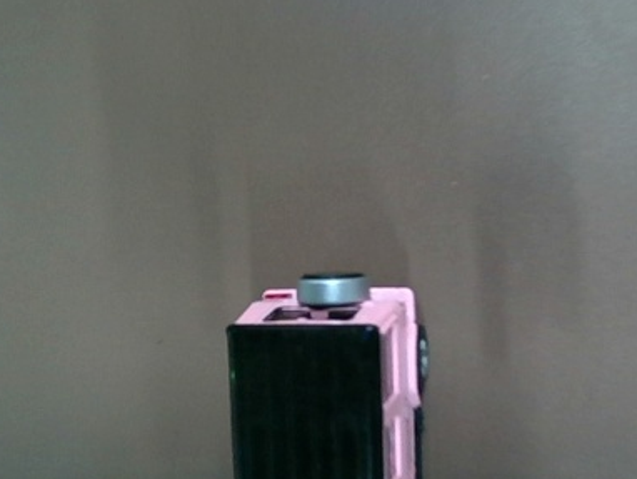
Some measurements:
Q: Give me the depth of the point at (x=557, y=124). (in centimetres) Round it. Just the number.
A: 20
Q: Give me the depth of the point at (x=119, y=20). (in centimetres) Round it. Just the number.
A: 24
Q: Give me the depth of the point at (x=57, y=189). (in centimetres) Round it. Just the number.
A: 25
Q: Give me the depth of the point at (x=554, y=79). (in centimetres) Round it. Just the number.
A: 20
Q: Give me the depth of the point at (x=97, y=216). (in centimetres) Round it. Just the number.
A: 24
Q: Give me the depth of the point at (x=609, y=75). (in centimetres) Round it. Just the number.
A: 19
